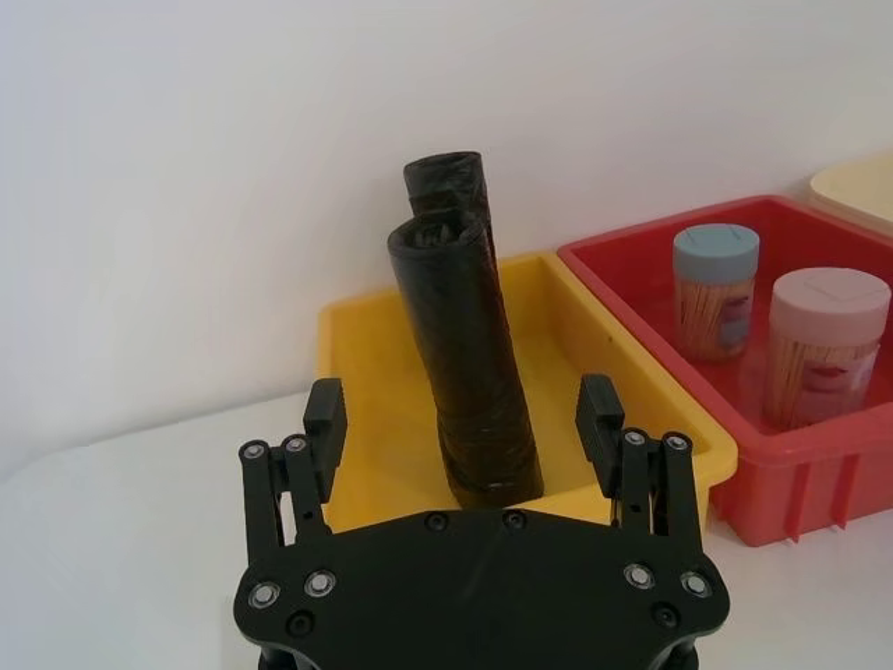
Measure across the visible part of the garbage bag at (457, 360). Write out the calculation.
Physical size ~ 4.1 cm
Opposite edges: (426, 369), (511, 347)
Size in the image = sqrt((511 - 426)**2 + (369 - 347)**2) = 88 px
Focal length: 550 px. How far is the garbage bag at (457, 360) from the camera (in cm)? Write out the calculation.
Depth = focal length * physical size / size in the image = 550 * 4.1 / 88 = 25.6 cm
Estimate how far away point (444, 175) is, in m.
0.324
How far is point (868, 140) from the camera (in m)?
0.434
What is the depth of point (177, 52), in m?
0.313
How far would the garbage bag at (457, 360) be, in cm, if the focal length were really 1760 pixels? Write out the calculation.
Depth = focal length * physical size / size in the image = 1760 * 4.1 / 88 = 82.0 cm
